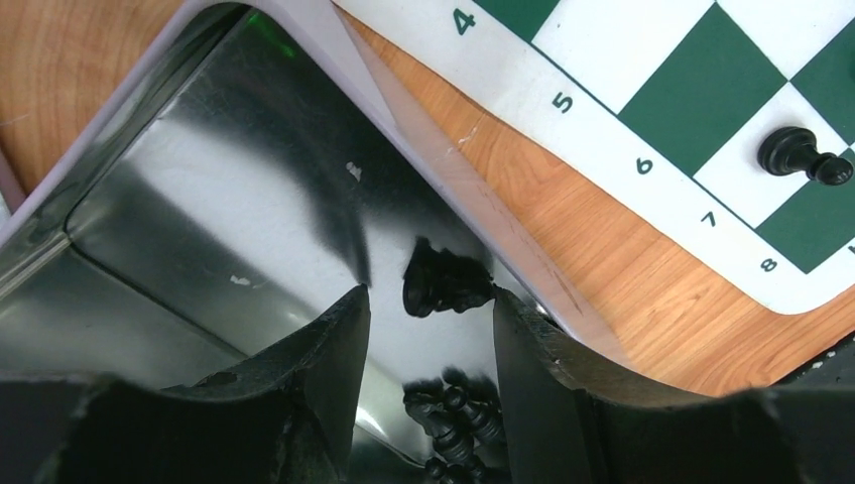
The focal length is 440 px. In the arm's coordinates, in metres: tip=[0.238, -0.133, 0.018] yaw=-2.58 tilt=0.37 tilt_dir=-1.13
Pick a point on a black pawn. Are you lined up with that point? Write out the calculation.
Black pawn: at (787, 155)
Spot straight below the gripper: (430, 289)
Gap right in the picture ≈ 0.111 m
Gap up in the picture ≈ 0.048 m
Picture right, in the arm's axes = (cos(yaw), sin(yaw)) = (cos(-2.58), sin(-2.58)) = (-0.846, -0.533)
Picture up, in the arm's axes = (-sin(yaw), cos(yaw)) = (0.533, -0.846)
Move = gap right × picture right + gap up × picture up = 0.111 × (-0.846, -0.533) + 0.048 × (0.533, -0.846) = (-0.068, -0.100) m
Target = tip + move = (0.238, -0.133) + (-0.068, -0.100) = (0.170, -0.233) m
Distance to move = √((-0.068)² + (-0.100)²) = 0.121 m
Lined up (within 0.02 m)? 0.121 ≥ 0.02, so no
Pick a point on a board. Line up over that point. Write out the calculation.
Board: at (651, 88)
Spot straight below the gripper: (430, 289)
Gap right in the picture ≈ 0.065 m
Gap up in the picture ≈ 0.067 m
Picture right, in the arm's axes = (cos(yaw), sin(yaw)) = (cos(-2.58), sin(-2.58)) = (-0.846, -0.533)
Picture up, in the arm's axes = (-sin(yaw), cos(yaw)) = (0.533, -0.846)
Move = gap right × picture right + gap up × picture up = 0.065 × (-0.846, -0.533) + 0.067 × (0.533, -0.846) = (-0.019, -0.091) m
Target = tip + move = (0.238, -0.133) + (-0.019, -0.091) = (0.219, -0.224) m
Distance to move = √((-0.019)² + (-0.091)²) = 0.093 m
Lined up before the move (within 0.02 m)? 0.093 ≥ 0.02, so no
